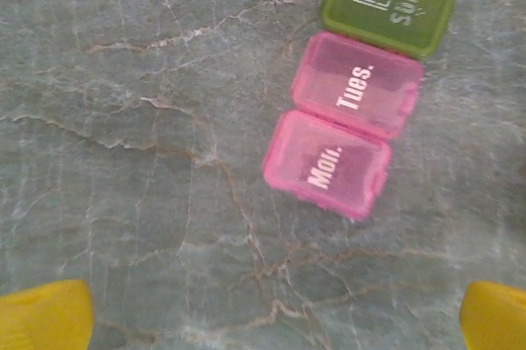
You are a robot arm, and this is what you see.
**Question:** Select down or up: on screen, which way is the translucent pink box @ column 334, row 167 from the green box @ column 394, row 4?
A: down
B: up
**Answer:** A

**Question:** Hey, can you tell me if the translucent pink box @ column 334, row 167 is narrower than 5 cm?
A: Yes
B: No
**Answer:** A

